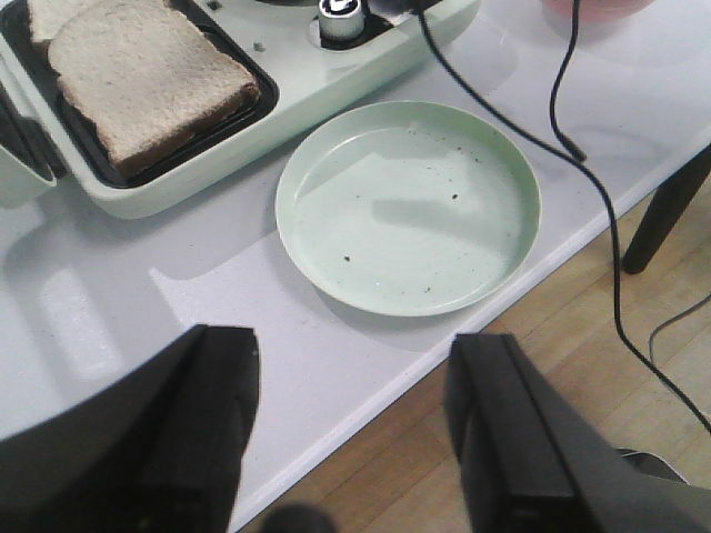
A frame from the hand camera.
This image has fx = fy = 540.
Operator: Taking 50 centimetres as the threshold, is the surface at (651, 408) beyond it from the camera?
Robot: yep
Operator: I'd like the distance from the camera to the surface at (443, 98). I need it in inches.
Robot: 18.0 inches
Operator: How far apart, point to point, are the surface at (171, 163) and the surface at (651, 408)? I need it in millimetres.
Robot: 1051 millimetres
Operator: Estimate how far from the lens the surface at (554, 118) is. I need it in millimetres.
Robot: 438 millimetres
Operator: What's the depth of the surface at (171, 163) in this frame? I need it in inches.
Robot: 13.9 inches
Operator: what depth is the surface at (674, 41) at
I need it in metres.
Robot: 0.480 metres
